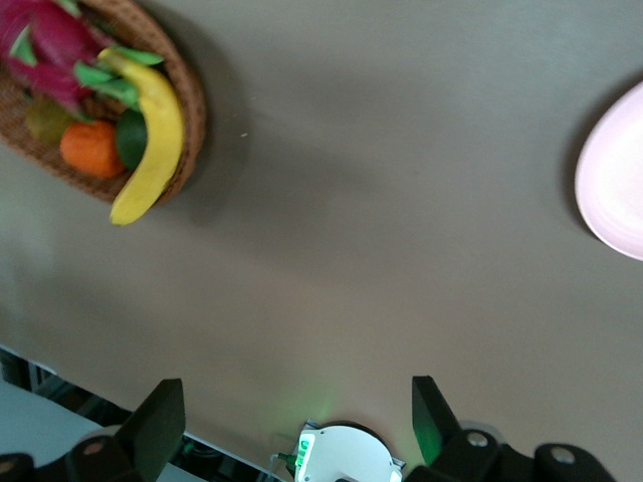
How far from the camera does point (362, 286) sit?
1.744 feet

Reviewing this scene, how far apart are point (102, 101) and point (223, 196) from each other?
19.6 cm

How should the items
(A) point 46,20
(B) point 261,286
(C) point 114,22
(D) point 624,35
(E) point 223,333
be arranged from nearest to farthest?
(D) point 624,35, (A) point 46,20, (C) point 114,22, (B) point 261,286, (E) point 223,333

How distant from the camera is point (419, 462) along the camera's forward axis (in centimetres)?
65.2

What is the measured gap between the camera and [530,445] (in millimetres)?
571

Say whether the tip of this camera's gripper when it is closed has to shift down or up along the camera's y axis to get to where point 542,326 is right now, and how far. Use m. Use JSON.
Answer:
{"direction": "down", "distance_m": 0.046}

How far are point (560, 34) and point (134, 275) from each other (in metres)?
0.66

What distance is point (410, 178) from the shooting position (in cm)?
45.0

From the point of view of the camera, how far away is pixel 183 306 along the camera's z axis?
0.64 m

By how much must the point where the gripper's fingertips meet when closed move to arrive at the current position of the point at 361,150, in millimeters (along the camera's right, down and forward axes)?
(54, -167, 288)

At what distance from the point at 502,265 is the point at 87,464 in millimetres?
460

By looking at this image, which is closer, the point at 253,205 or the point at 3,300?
the point at 253,205

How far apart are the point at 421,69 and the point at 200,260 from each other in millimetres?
402

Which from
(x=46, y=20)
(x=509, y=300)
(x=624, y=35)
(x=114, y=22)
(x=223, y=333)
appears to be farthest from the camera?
(x=223, y=333)

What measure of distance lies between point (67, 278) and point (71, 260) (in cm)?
4.8

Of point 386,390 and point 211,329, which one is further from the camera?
point 211,329

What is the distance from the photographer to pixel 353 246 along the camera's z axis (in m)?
0.51

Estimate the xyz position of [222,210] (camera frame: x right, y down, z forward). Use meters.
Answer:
(-0.141, -0.045, 0.539)

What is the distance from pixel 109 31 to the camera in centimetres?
42.2

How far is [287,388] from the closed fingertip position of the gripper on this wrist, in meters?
0.53

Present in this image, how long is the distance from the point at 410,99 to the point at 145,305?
54.2 cm

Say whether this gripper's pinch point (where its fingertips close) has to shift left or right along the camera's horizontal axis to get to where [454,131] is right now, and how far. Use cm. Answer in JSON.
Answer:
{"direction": "right", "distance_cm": 15.1}

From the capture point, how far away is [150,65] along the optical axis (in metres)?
0.40

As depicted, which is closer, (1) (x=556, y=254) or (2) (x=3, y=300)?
(1) (x=556, y=254)

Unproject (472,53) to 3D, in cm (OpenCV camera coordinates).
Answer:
(14.7, -18.7, 38.1)

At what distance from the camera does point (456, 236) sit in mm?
465

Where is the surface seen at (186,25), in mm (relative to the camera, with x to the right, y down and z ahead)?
(-158, -250, 444)
